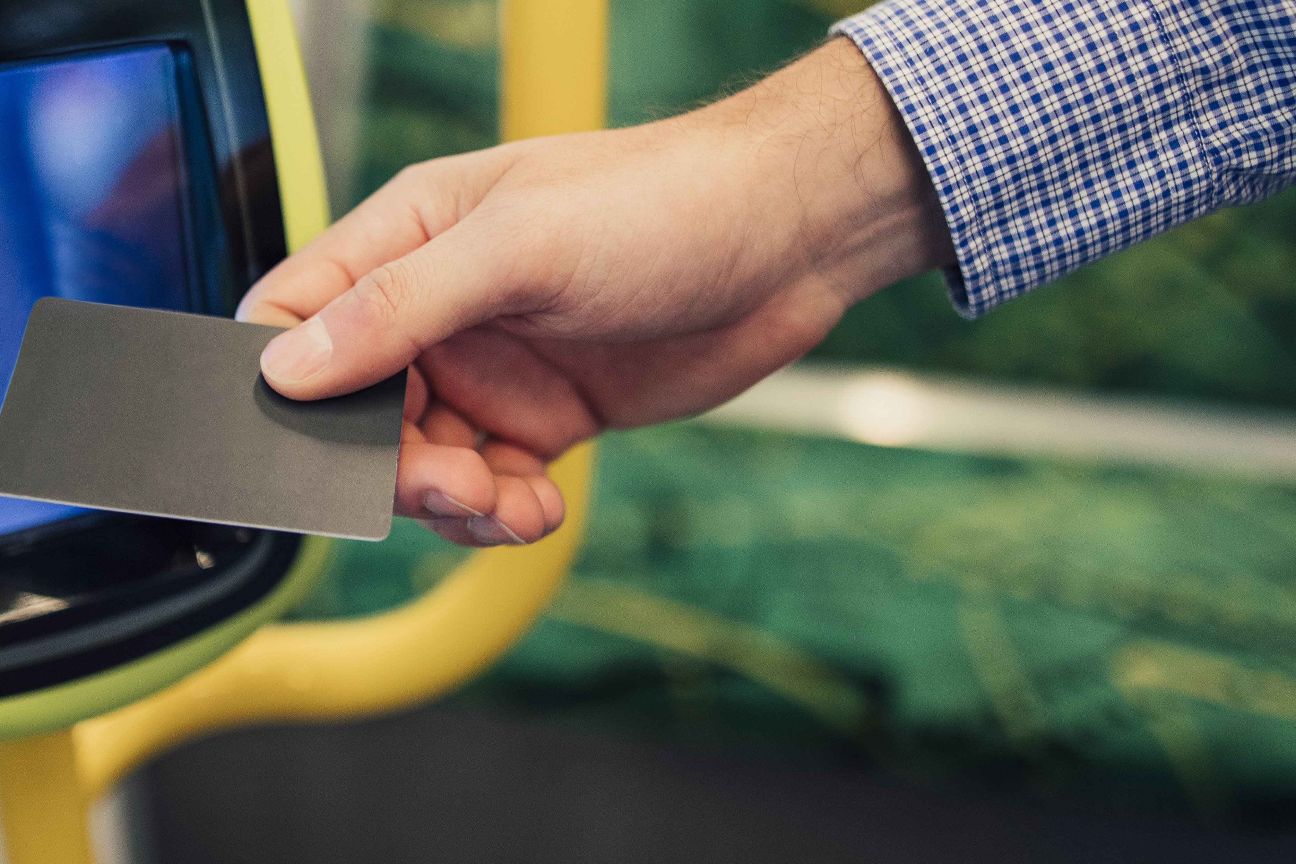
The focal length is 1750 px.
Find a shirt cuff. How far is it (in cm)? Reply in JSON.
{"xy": [1044, 100], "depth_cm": 43.6}
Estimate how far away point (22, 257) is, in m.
0.375
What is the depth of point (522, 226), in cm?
39.6
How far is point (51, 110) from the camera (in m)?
0.371
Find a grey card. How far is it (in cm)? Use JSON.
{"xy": [189, 428], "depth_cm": 35.2}
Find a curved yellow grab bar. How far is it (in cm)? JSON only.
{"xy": [350, 651], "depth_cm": 53.3}
